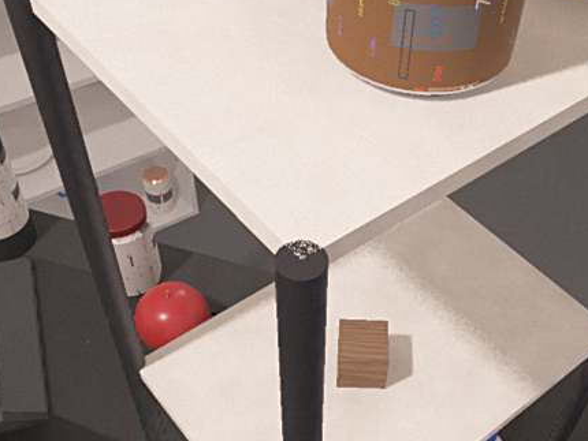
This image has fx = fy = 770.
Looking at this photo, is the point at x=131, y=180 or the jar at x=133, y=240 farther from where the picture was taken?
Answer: The farther one is the point at x=131, y=180.
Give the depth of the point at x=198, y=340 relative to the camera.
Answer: About 55.5 centimeters from the camera.
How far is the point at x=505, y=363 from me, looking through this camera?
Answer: It's about 53.6 centimeters away.
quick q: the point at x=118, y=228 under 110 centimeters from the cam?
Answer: Yes.
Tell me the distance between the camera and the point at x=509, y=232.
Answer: Roughly 206.7 centimeters.
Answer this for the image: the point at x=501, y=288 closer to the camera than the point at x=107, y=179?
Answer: Yes.
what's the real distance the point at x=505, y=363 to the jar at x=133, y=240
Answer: Around 49.3 centimeters, point to point.
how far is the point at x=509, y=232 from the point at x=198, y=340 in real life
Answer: Around 165.0 centimeters, point to point.
